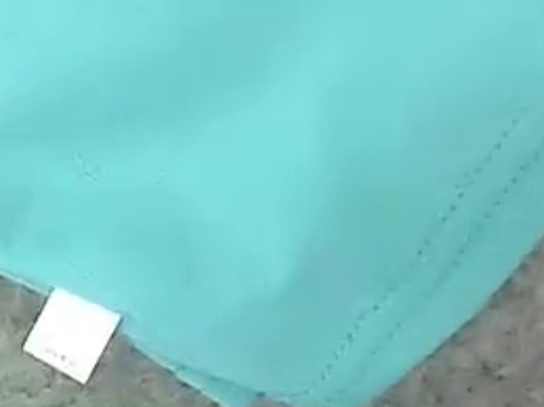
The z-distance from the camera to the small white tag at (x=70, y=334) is 20.2 centimeters.
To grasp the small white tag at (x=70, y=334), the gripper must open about 1.6 centimeters.
